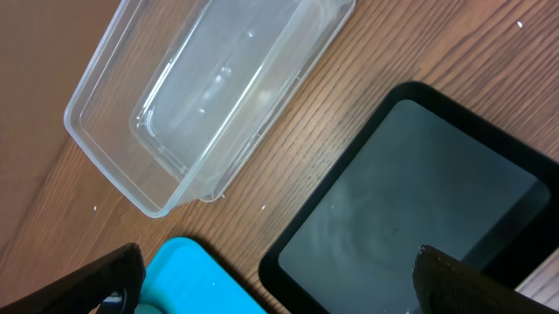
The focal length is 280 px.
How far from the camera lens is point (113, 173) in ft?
1.011

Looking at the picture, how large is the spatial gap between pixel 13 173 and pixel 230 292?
0.403 m

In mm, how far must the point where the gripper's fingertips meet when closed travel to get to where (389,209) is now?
243

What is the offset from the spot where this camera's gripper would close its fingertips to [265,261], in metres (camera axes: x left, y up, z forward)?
(0.015, -0.096, 0.257)

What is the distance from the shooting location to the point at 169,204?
28.1 centimetres

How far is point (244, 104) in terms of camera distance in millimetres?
273

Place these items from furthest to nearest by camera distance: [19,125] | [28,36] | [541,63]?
[19,125] > [28,36] > [541,63]

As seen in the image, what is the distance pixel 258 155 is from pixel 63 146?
366 millimetres

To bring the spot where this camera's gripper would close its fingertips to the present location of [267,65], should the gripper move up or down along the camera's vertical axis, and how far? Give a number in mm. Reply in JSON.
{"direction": "up", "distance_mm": 119}

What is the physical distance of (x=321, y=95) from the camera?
1.094 ft

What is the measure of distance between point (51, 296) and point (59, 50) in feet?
1.455

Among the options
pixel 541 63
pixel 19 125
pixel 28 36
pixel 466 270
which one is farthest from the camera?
pixel 19 125

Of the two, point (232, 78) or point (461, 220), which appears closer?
point (461, 220)

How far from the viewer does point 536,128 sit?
0.264m

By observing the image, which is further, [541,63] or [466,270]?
[541,63]

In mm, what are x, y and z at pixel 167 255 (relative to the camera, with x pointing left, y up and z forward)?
(157, -143, 403)

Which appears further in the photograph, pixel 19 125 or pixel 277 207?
pixel 19 125

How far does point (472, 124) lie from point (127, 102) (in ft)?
1.489

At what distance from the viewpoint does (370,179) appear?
0.311 m

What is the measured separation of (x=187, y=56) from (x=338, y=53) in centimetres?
20.9

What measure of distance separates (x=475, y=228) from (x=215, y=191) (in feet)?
0.971

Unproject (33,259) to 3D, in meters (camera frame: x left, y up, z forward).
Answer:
(0.441, -0.188, 0.508)

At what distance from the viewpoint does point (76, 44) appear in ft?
1.298

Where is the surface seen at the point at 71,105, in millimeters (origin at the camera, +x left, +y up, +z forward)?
(238, 59, 324)

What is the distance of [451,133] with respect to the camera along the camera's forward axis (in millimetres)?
285

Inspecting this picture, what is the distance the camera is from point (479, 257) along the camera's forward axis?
276 mm

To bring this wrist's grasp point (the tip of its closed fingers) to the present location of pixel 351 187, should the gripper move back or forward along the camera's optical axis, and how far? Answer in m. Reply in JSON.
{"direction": "forward", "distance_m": 0.223}
